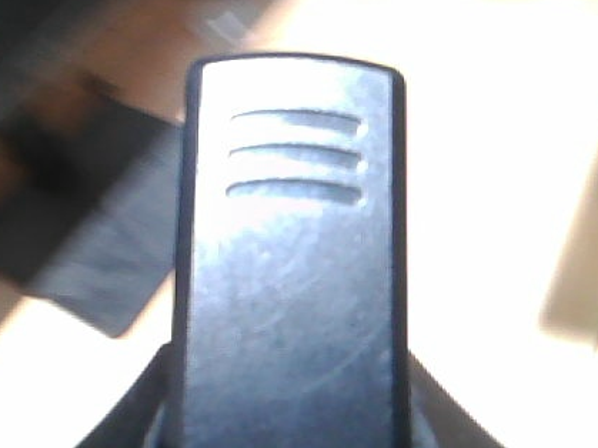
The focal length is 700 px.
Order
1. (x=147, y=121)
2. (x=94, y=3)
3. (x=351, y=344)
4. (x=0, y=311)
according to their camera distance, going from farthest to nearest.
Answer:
(x=147, y=121), (x=0, y=311), (x=94, y=3), (x=351, y=344)

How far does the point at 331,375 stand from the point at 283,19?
1.772 feet

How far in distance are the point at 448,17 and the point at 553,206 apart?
18.6cm

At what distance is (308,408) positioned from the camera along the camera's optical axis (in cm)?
8.0

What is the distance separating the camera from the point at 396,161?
9.5 cm

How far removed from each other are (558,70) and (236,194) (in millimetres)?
441

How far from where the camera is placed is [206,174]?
9.2 cm

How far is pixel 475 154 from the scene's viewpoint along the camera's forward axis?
456 mm

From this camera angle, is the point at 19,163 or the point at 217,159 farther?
the point at 19,163

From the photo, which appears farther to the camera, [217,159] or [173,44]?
[173,44]

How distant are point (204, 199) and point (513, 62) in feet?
1.466

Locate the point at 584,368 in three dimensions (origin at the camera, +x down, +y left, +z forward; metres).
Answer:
(0.074, -0.145, 0.366)

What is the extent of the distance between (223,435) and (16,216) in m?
0.509

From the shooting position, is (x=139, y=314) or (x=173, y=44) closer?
(x=139, y=314)

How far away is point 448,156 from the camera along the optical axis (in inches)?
18.10

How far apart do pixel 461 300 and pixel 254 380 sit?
336 millimetres

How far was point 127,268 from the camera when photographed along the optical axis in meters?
0.486

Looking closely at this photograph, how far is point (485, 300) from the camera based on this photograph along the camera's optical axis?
0.399 m

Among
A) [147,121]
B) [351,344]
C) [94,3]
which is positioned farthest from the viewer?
[147,121]

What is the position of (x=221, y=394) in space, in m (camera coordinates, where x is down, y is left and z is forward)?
(0.019, 0.009, 0.080)

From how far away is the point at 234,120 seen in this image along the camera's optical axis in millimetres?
95

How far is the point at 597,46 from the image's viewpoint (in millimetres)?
485

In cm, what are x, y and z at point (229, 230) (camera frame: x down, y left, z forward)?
(0.1, 0.9, 9.0)
